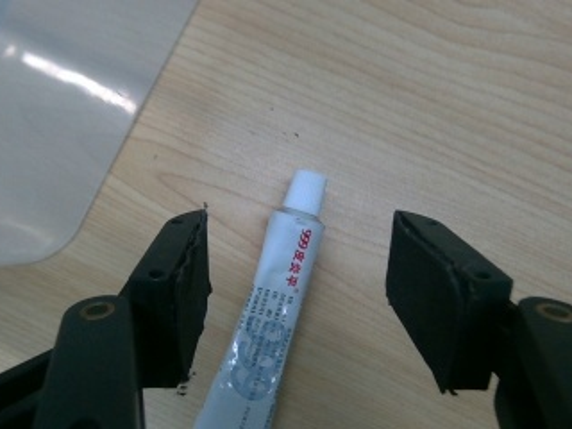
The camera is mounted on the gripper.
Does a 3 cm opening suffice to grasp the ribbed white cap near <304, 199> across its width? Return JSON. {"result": true}
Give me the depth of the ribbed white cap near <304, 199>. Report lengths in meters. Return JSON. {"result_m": 0.15}
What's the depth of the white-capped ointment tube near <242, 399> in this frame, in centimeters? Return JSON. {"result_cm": 15}
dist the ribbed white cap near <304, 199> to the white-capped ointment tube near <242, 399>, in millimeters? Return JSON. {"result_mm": 80}
